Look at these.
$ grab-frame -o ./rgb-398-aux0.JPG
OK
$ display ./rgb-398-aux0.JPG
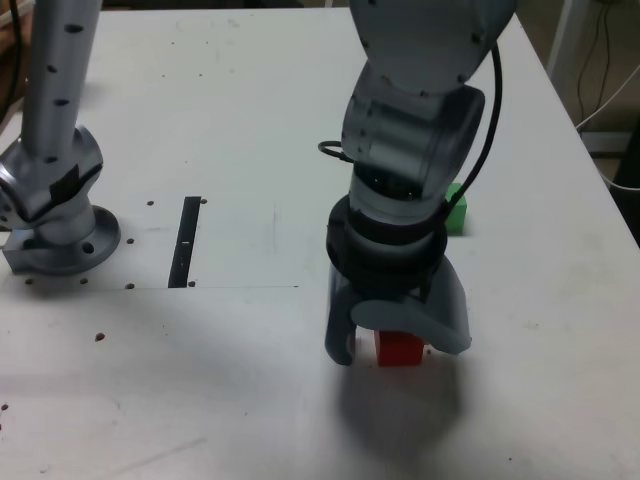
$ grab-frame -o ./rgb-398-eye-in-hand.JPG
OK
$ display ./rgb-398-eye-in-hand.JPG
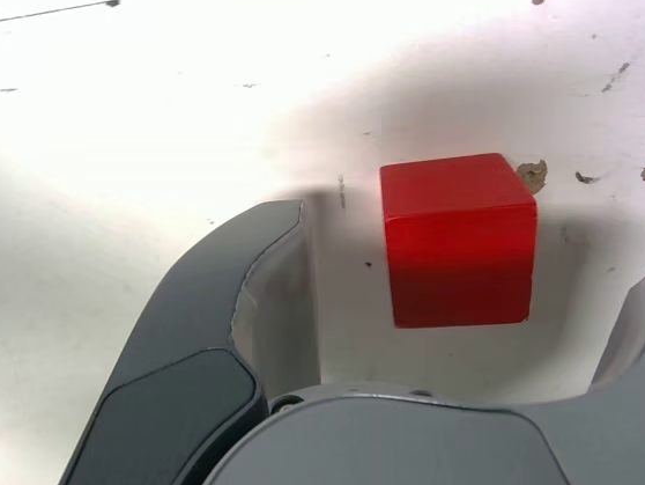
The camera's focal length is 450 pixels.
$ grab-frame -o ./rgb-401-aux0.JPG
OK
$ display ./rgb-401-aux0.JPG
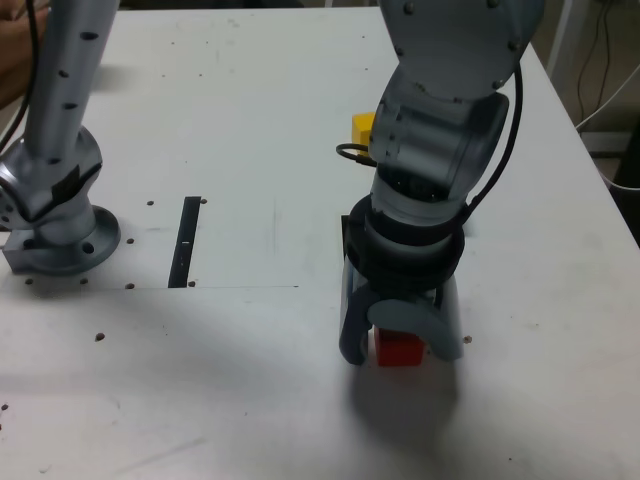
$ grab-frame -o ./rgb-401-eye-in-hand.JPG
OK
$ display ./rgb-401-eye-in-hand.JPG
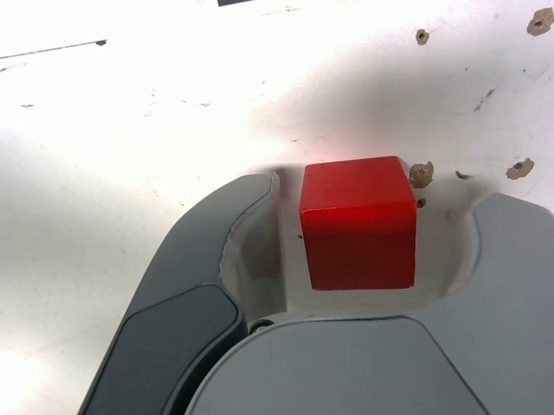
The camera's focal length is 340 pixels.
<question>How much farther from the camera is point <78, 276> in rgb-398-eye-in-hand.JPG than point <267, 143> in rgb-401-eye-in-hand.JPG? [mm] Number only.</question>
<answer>41</answer>
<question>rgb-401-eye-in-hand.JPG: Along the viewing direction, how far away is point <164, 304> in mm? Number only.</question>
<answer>74</answer>
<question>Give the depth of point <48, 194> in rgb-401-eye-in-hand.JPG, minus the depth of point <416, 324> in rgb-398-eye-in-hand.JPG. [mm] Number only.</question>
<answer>43</answer>
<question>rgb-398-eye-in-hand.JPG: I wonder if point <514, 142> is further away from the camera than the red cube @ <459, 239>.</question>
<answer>Yes</answer>
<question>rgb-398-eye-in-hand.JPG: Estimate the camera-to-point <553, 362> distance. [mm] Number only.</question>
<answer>195</answer>
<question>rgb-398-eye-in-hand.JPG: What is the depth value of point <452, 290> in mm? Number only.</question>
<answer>133</answer>
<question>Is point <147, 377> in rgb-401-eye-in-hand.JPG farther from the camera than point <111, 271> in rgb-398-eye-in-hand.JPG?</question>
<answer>No</answer>
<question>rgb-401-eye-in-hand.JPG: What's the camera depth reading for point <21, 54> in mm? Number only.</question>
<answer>145</answer>
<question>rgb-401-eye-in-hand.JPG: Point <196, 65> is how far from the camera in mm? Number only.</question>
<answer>138</answer>
